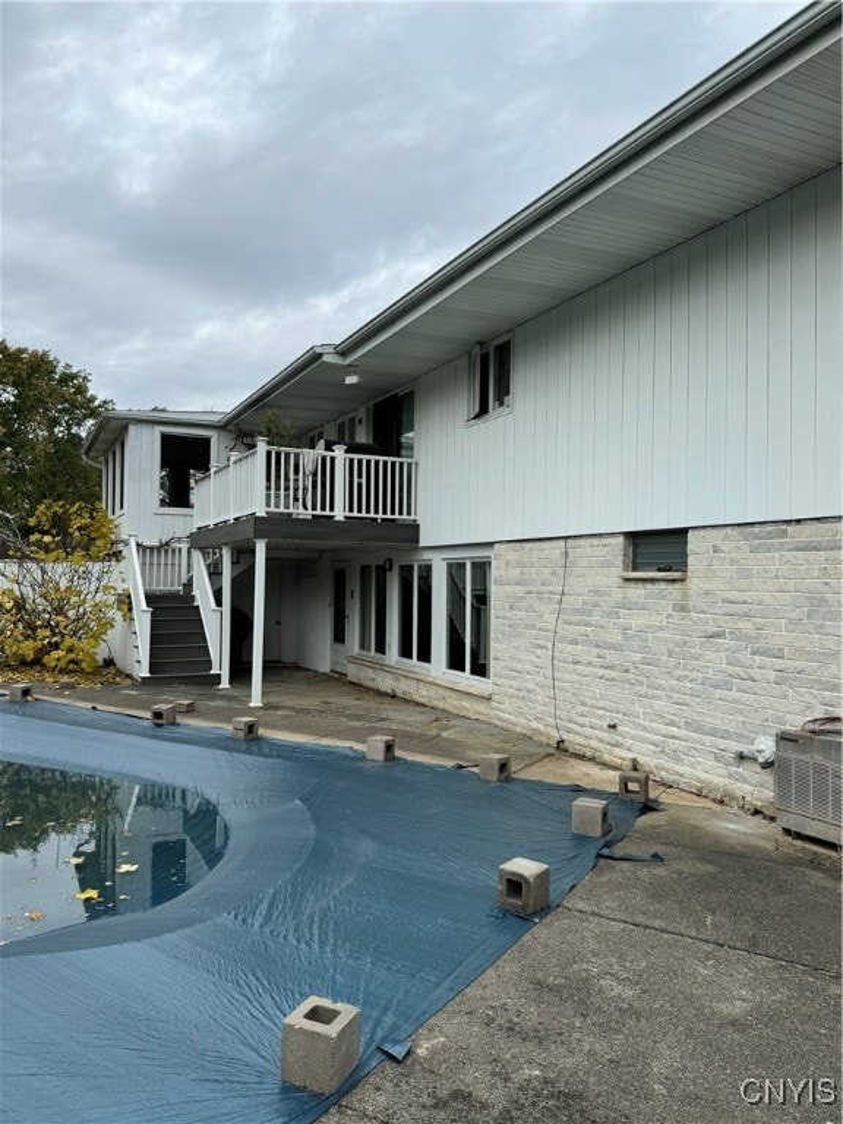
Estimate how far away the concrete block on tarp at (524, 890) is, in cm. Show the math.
Endpoints: (524, 858), (524, 916)
Actual size ≈ 31.4 cm
Size in pixels = 916 − 858 = 58 px
Focal length ≈ 750 px
Distance from the camera = focal length × actual size ÷ size in pixels = 750 × 31.4 ÷ 58 = 406.0 cm
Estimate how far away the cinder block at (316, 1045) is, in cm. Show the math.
Endpoints: (320, 996), (320, 1095)
Actual size ≈ 33.4 cm
Size in pixels = 1095 − 996 = 99 px
Distance from the camera = focal length × actual size ÷ size in pixels = 750 × 33.4 ÷ 99 = 253.0 cm
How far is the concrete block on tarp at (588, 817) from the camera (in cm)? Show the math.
Endpoints: (590, 797), (590, 838)
Actual size ≈ 28.8 cm
Size in pixels = 838 − 797 = 41 px
Distance from the camera = focal length × actual size ÷ size in pixels = 750 × 28.8 ÷ 41 = 526.8 cm
